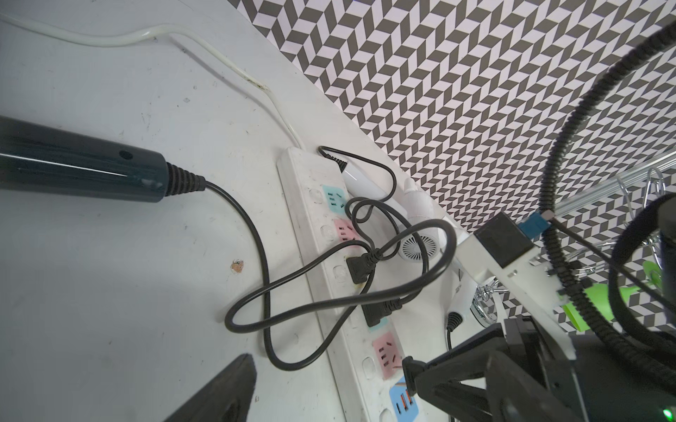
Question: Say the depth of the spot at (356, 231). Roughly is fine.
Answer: It's about 11 in away.

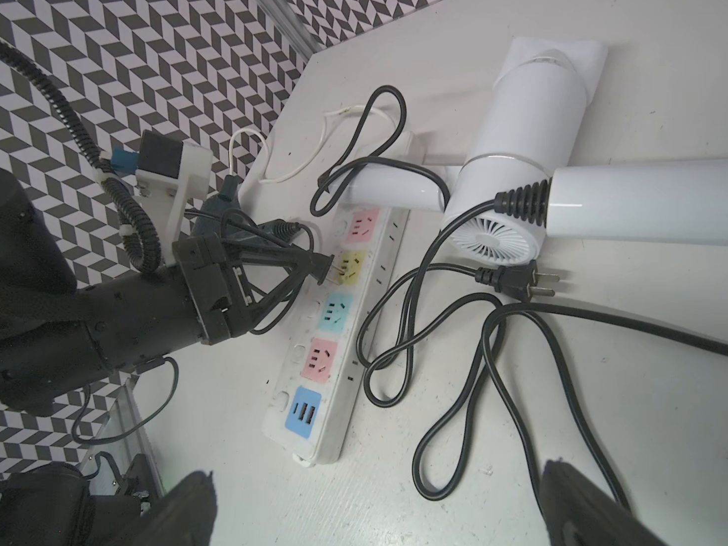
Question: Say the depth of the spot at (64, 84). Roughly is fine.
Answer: It's about 19 in away.

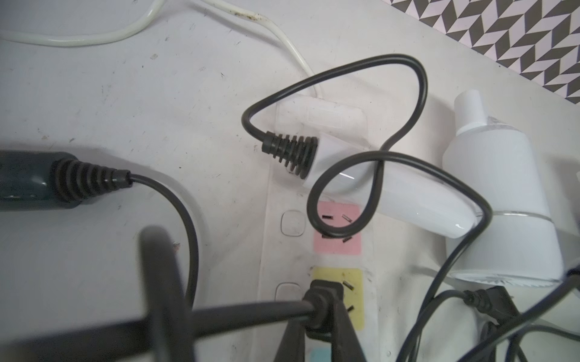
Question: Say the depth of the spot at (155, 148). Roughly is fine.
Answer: It's about 6 in away.

